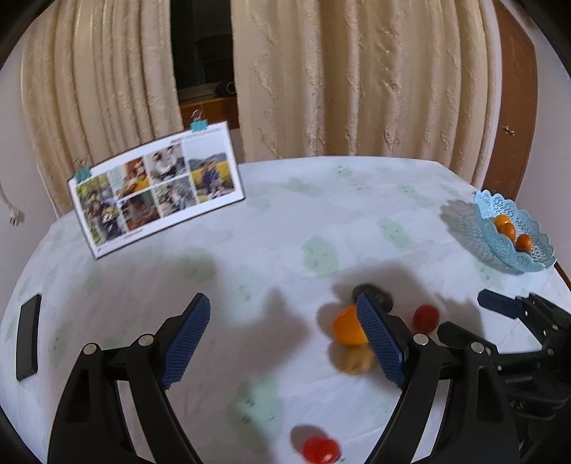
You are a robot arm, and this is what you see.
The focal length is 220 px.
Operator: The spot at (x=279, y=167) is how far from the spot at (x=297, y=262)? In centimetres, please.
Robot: About 25.2 centimetres
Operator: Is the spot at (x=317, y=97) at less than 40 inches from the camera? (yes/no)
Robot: Yes
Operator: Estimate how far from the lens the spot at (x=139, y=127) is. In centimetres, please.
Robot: About 45.8 centimetres
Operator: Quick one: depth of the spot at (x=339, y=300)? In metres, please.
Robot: About 0.214 metres
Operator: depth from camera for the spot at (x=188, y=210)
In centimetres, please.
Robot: About 33.4 centimetres
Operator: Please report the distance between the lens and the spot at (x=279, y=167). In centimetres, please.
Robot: About 44.2 centimetres
